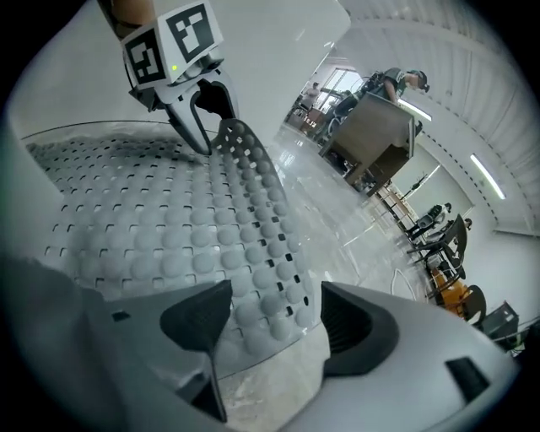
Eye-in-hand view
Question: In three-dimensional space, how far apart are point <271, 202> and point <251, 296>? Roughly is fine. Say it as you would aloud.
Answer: one hundred thirty-three millimetres

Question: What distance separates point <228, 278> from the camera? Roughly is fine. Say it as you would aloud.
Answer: one hundred fourteen millimetres

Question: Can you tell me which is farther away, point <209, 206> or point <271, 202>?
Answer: point <271, 202>

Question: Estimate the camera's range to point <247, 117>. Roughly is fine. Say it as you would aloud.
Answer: three hundred twenty-six millimetres

